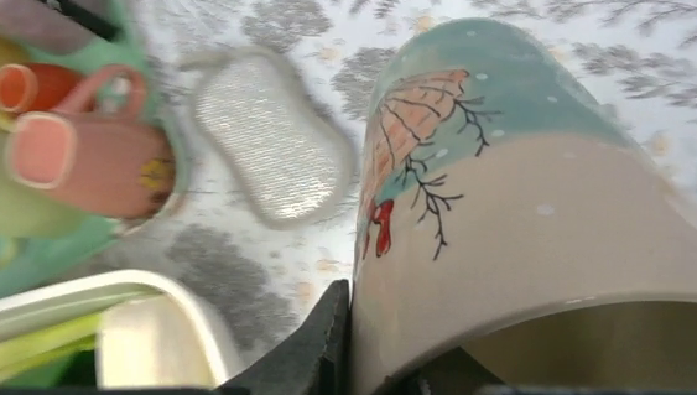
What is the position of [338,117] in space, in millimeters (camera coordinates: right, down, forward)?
(-7, -63, 427)

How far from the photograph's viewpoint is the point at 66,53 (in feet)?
1.59

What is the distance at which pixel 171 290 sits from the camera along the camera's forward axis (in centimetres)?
35.7

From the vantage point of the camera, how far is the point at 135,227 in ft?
1.47

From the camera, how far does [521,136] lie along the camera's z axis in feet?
0.37

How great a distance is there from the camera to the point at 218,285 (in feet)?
1.43

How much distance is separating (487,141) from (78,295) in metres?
0.36

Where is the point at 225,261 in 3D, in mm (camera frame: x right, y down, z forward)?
(-99, 53, 437)

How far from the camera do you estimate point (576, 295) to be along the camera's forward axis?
7.8cm

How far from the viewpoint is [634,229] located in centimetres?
8.7

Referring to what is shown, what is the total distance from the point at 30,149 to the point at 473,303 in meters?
0.36

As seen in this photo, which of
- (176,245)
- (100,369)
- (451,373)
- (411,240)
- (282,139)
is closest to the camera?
(451,373)

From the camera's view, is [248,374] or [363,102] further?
[363,102]

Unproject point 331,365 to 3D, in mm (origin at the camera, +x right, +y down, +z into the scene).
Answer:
(-3, 28, 88)

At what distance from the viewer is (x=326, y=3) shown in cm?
44.0

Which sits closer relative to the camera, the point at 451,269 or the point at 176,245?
the point at 451,269

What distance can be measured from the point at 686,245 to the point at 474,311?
0.04m

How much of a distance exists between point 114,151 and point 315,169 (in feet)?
0.46

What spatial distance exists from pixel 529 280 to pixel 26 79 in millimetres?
451

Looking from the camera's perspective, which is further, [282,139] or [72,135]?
[282,139]

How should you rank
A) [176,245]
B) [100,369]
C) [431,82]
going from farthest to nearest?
1. [176,245]
2. [100,369]
3. [431,82]

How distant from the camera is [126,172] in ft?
1.29

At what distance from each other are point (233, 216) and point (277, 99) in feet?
0.33
